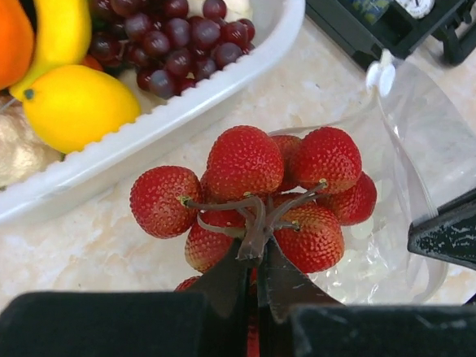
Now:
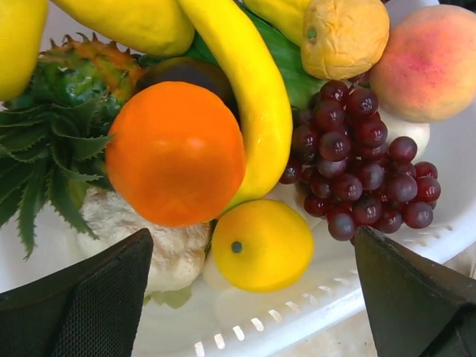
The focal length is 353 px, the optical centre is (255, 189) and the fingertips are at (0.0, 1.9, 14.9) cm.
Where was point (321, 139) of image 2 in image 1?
out of view
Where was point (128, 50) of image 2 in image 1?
out of view
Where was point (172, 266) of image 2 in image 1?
[7, 153]
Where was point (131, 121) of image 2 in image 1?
out of view
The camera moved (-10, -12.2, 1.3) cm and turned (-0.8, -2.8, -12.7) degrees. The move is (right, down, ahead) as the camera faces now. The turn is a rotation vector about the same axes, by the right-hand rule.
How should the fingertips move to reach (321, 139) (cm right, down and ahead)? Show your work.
Same point in image 1: out of view, so can't triangulate
Depth by eye ≈ 22.9 cm
Right of the camera = (x - centre x) · depth / focal length = (321 - 255) · 22.9 / 353 = 4.3 cm
Down from the camera = (y - centre y) · depth / focal length = (139 - 189) · 22.9 / 353 = -3.2 cm
Offset = (right, down, depth) - fingertips = (4.3, -3.2, 22.9) - (0.0, 1.9, 14.9) = (4.3, -5.1, 8.0) cm
Between the fingers? no
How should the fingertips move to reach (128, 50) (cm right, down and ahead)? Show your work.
Same point in image 1: out of view, so can't triangulate
Depth by eye ≈ 25.9 cm
Right of the camera = (x - centre x) · depth / focal length = (128 - 255) · 25.9 / 353 = -9.3 cm
Down from the camera = (y - centre y) · depth / focal length = (50 - 189) · 25.9 / 353 = -10.2 cm
Offset = (right, down, depth) - fingertips = (-9.3, -10.2, 25.9) - (0.0, 1.9, 14.9) = (-9.3, -12.1, 11.0) cm
Between the fingers? no
